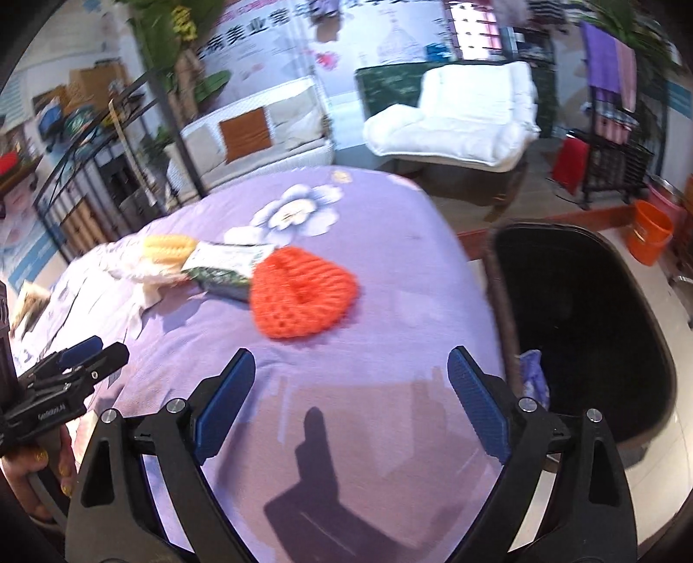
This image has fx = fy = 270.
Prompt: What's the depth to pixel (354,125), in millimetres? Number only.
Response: 2233

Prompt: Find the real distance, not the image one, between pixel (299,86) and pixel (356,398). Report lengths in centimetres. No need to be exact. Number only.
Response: 191

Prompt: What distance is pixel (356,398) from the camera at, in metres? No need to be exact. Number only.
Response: 0.14

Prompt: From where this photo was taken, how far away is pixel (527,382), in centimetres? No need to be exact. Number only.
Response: 37

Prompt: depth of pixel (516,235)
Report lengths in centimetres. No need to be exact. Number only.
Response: 29

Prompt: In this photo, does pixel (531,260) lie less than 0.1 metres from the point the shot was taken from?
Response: no

